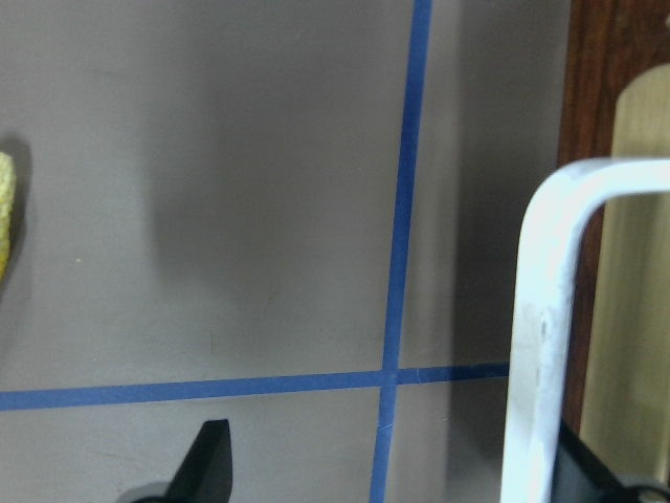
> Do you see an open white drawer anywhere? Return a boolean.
false
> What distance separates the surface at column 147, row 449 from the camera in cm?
roughly 26.0 cm
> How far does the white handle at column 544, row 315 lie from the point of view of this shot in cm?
roughly 13.6 cm
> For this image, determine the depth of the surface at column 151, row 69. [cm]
roughly 21.9 cm
